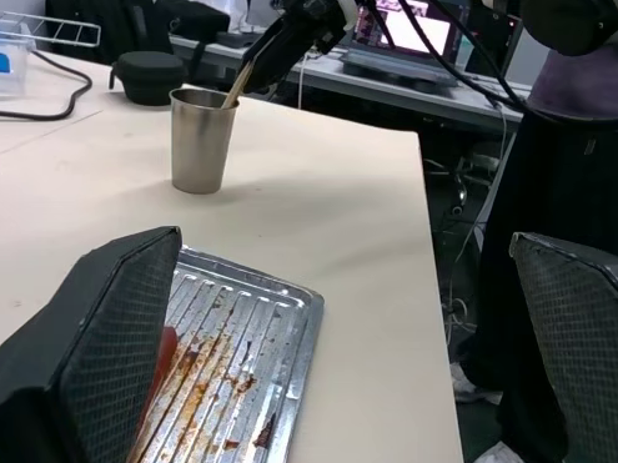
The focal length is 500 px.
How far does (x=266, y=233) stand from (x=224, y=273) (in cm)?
8.3

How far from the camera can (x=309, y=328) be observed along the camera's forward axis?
0.991 feet

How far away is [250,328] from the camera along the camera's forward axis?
0.953 ft

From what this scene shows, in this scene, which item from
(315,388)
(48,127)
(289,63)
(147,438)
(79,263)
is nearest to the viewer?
(79,263)

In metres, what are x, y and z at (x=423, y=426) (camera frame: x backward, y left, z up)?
(-0.258, -0.060, -0.102)

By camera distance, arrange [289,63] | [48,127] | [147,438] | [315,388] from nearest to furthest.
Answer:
[147,438], [315,388], [289,63], [48,127]

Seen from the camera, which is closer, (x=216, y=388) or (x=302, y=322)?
(x=216, y=388)

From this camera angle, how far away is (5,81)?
1.975 ft

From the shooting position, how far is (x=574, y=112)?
0.809m

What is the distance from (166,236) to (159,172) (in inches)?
15.70

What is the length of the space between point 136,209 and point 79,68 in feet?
1.489

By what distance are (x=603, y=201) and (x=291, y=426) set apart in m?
0.774

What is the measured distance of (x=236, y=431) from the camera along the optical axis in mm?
229

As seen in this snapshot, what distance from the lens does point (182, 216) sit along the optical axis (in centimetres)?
40.7

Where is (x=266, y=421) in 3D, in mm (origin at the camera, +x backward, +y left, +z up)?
(-237, 21, -91)

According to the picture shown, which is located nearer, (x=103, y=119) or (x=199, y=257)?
(x=199, y=257)

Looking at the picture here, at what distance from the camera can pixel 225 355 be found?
0.881ft

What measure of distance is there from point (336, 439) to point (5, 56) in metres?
0.623

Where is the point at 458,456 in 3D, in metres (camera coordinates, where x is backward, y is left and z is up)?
(-0.242, -0.073, -0.110)

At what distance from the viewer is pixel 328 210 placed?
1.543ft

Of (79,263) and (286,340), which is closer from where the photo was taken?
(79,263)

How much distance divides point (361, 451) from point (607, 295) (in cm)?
18.9

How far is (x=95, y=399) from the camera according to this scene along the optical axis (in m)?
0.064
